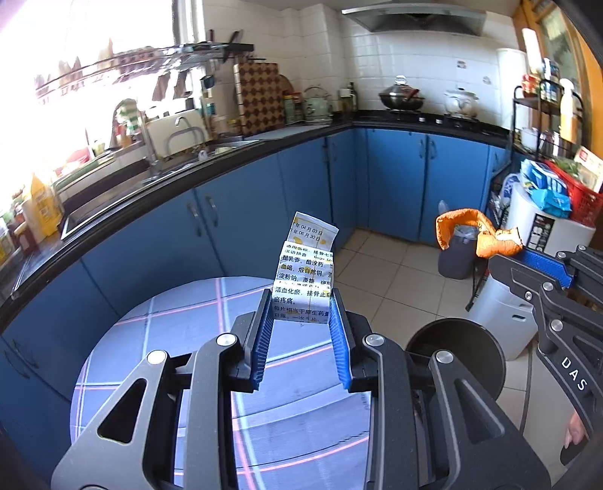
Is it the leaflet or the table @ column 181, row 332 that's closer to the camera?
leaflet
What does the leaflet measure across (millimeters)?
30
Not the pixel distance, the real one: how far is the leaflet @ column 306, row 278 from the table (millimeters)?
349
